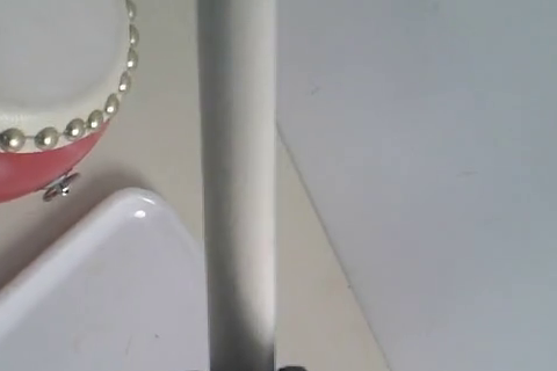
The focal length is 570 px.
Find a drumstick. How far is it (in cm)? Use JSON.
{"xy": [234, 27], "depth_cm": 8.7}
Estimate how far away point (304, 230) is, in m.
0.467
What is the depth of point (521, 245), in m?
0.380
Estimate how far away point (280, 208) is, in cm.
45.2
